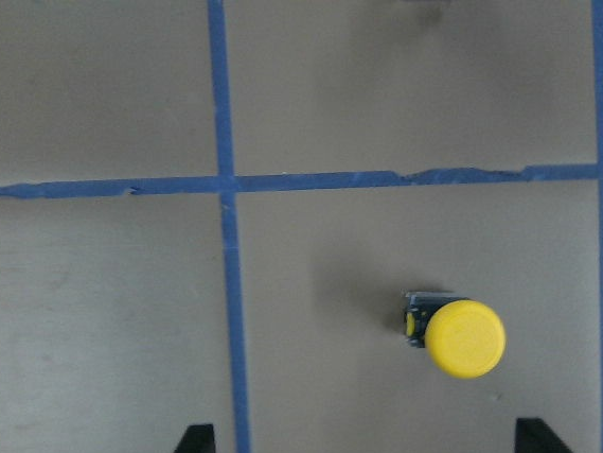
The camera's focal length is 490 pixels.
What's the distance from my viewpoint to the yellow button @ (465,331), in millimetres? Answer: 241
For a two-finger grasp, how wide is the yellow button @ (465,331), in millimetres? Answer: 38
